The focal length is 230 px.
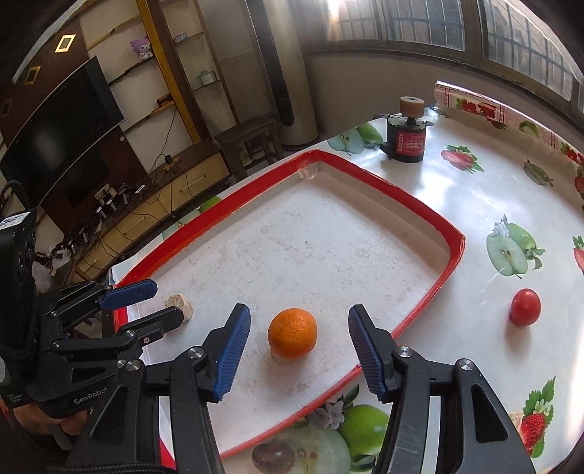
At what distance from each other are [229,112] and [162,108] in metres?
0.590

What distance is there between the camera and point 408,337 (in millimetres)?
145

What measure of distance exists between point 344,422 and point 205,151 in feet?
5.996

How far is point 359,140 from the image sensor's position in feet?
0.995

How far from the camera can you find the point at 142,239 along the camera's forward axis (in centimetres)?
150.7

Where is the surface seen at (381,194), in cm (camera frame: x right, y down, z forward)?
(8.7, -5.9, 21.7)

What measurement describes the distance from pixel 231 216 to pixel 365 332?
203mm

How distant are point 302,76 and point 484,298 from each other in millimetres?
1929

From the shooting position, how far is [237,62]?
1.311 m

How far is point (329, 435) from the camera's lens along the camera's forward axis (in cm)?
11.4

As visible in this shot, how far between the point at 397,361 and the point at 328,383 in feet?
0.276

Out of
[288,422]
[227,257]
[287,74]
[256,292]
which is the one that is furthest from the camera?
[287,74]

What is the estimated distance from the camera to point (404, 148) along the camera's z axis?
0.847 ft

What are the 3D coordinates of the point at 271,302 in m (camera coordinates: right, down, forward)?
(-0.022, 0.043, 0.182)

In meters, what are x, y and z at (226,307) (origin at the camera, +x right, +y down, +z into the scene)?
(-0.063, 0.050, 0.187)

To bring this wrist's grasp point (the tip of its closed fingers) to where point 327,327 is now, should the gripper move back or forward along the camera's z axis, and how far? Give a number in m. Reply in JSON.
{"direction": "forward", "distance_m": 0.032}

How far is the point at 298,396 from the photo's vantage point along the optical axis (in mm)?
134

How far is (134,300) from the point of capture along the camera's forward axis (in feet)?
0.522

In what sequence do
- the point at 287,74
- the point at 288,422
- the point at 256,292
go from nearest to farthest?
the point at 288,422 < the point at 256,292 < the point at 287,74

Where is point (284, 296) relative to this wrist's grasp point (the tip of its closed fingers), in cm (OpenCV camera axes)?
(-1.2, 0.1, 5.4)

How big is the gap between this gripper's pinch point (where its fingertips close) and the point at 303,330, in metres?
0.015

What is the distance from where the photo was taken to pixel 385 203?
21.7 cm

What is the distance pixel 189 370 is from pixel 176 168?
70.62 inches

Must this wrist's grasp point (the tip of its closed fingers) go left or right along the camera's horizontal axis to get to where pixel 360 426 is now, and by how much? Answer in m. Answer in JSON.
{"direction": "right", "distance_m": 0.041}

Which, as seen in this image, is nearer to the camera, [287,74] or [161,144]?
[287,74]

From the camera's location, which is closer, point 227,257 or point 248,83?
point 227,257

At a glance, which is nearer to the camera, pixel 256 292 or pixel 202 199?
pixel 256 292
